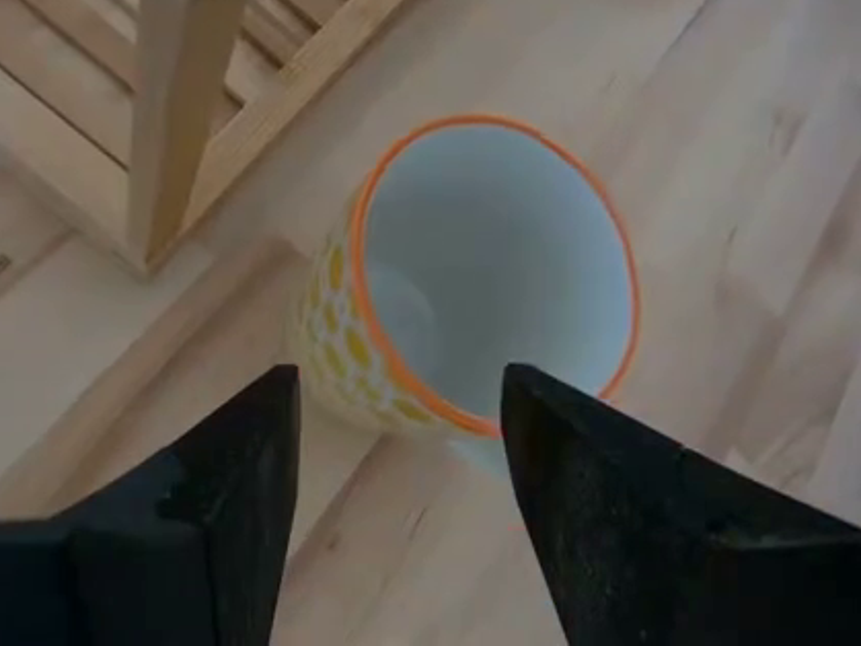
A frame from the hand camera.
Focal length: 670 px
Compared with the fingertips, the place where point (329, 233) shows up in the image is higher.
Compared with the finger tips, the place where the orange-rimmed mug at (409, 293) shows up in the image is higher.
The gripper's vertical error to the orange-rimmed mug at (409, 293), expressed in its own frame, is 3.4cm down.
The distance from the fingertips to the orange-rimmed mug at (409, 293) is 14.4cm.
